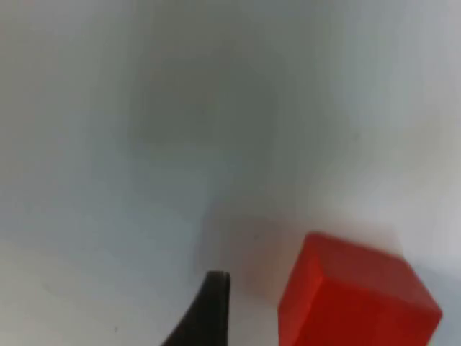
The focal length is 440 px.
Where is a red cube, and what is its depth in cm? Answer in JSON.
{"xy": [356, 295], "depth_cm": 16.6}
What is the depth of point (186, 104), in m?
0.209
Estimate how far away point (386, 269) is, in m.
0.194
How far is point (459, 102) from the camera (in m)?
0.195
